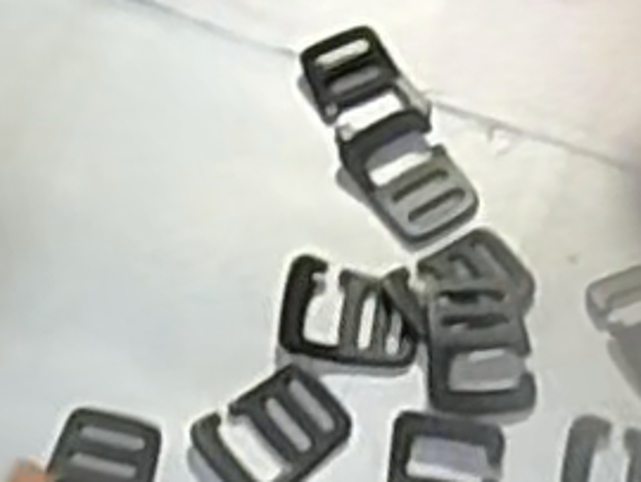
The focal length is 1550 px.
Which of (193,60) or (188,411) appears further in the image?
(193,60)

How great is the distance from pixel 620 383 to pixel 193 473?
0.134 m

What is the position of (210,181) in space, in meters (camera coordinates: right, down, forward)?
(-0.036, -0.020, 0.511)

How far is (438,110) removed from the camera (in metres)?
0.524

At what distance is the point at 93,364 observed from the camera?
0.477 meters

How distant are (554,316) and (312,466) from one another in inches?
3.61

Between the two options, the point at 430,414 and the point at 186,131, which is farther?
the point at 186,131

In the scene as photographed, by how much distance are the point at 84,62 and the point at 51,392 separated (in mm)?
121

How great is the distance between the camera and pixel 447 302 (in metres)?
0.481

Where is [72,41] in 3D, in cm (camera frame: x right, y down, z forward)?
(-8.5, -6.8, 53.0)

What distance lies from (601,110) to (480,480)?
0.460 feet

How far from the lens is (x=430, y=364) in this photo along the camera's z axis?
472 millimetres

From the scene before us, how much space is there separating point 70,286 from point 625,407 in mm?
177

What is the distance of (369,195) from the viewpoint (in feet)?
1.670

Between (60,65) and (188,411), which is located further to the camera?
(60,65)

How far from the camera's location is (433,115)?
0.522 metres

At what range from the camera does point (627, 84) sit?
1.742 ft

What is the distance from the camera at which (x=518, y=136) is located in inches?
20.48

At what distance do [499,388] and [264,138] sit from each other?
117 mm

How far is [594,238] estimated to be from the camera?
1.648 ft

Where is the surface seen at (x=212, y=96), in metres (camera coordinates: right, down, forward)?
(-0.037, -0.049, 0.527)
